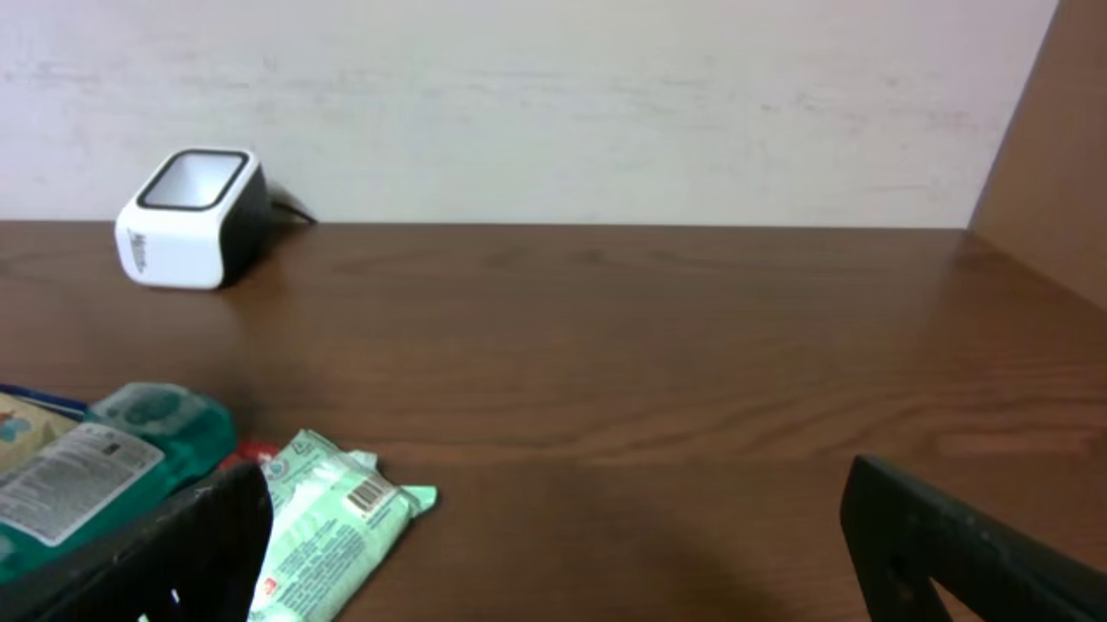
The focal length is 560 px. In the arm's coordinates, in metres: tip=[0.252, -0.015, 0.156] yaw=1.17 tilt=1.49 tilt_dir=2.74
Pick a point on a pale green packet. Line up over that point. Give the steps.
Pale green packet: pixel (329, 517)
Going straight down, the gripper lands: below the picture
Gap right in the picture ≈ -0.097 m
Gap up in the picture ≈ 0.106 m
Picture right, in the arm's axes = (cos(yaw), sin(yaw)) = (cos(1.17), sin(1.17)) = (0.390, 0.921)
Picture up, in the arm's axes = (-sin(yaw), cos(yaw)) = (-0.921, 0.390)
Move = gap right × picture right + gap up × picture up = -0.097 × (0.390, 0.921) + 0.106 × (-0.921, 0.390) = (-0.135, -0.048) m
New position = tip + move = (0.252, -0.015) + (-0.135, -0.048) = (0.117, -0.063) m
Distance to move = √((-0.135)² + (-0.048)²) = 0.143 m
Lined up already (within 0.02 m)? 0.143 ≥ 0.02, so no
